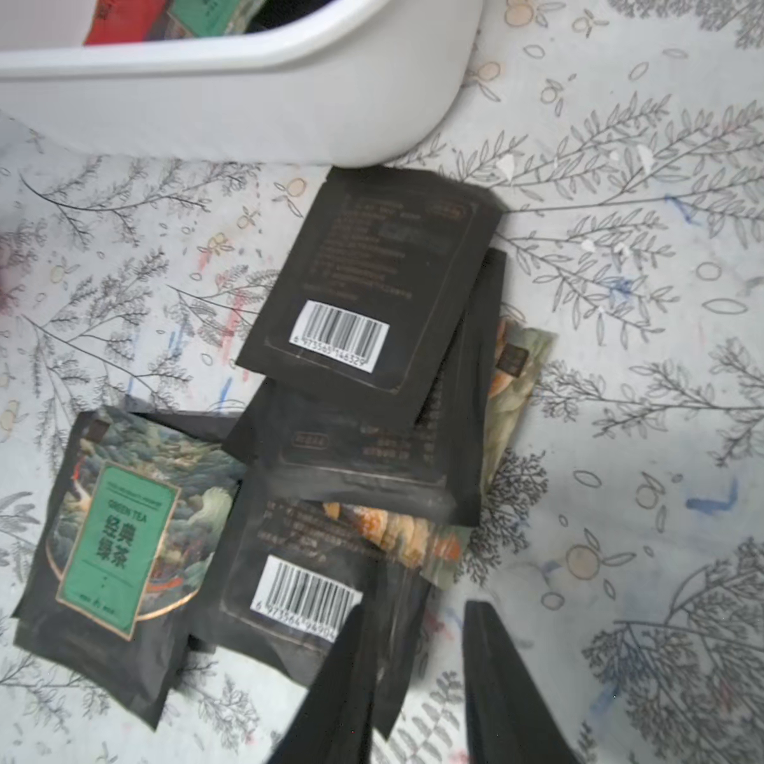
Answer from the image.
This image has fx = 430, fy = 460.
> You're looking through the wrist camera. How would you move to aim straight at the white storage box at x=334, y=88? Roughly is fine. Reply in plain English.
Move 27 millimeters to the left and 104 millimeters up to align with the white storage box at x=334, y=88.
> How far ahead along the tool axis is the white storage box at x=334, y=88 from the TCP? Roughly is fine. Reply in plain English.
Roughly 87 millimeters.
